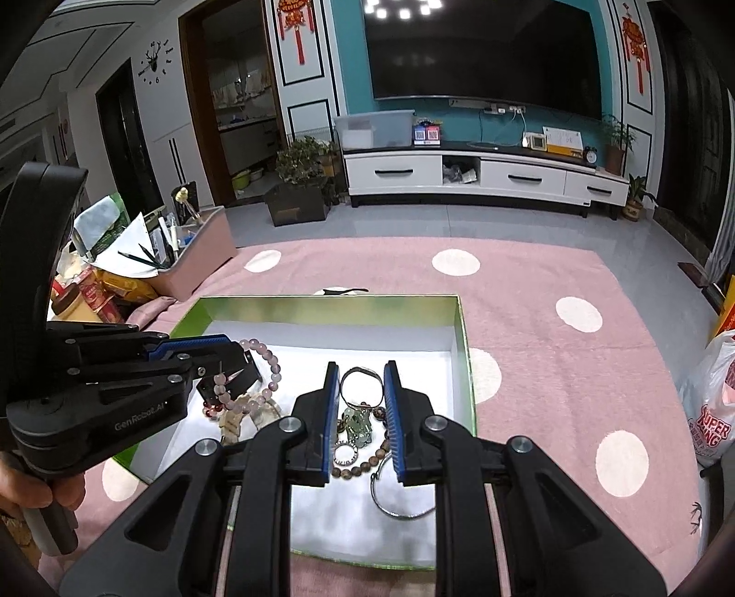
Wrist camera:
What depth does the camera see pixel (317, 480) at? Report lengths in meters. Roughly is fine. Approximately 0.06 meters.
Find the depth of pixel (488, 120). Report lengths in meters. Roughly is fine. Approximately 1.51 meters.
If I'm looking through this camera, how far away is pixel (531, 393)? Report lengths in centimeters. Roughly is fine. Approximately 22 centimeters.
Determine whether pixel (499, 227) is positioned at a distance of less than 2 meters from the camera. Yes.
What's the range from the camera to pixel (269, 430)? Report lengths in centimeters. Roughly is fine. Approximately 7 centimeters.
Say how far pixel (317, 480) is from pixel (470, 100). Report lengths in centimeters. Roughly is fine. Approximately 209 centimeters.
